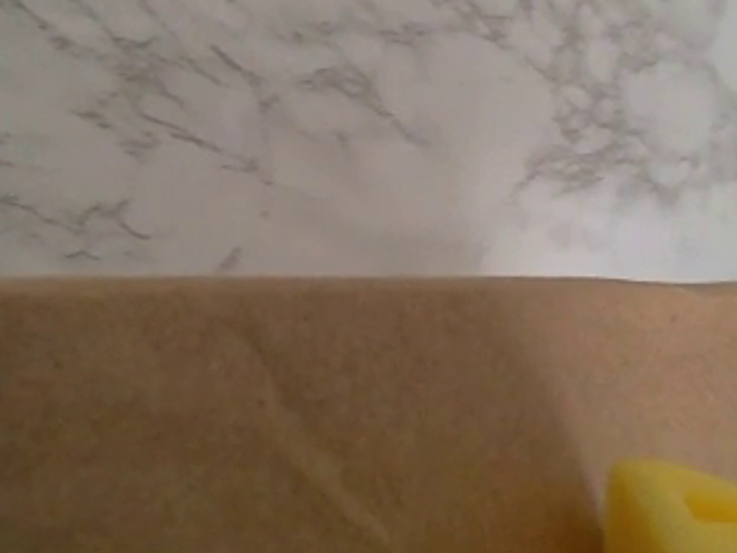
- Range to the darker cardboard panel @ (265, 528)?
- 6.6cm
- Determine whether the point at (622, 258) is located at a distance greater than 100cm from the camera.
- No
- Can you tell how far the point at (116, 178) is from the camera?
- 24.5cm
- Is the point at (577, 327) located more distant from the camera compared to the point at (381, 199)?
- No
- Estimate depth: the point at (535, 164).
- 40.1cm
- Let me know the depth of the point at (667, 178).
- 50.2cm
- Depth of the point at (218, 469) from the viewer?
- 6.4cm
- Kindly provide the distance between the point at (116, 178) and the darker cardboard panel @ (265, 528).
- 19.4cm
